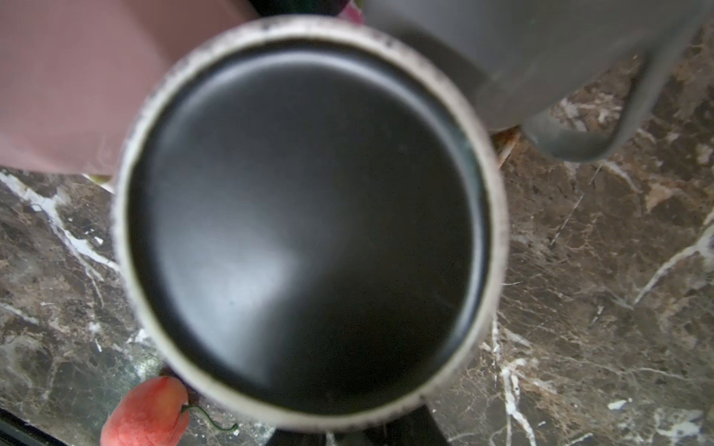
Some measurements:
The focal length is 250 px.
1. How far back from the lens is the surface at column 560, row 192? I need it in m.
Close to 0.143 metres.
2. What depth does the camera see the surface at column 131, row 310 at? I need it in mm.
168 millimetres from the camera.
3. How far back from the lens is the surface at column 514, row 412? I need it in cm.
The depth is 16.9 centimetres.
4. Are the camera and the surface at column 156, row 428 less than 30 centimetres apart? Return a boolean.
True
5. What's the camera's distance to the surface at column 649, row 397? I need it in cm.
16.3 centimetres from the camera.
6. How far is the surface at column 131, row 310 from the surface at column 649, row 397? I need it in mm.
I get 348 millimetres.
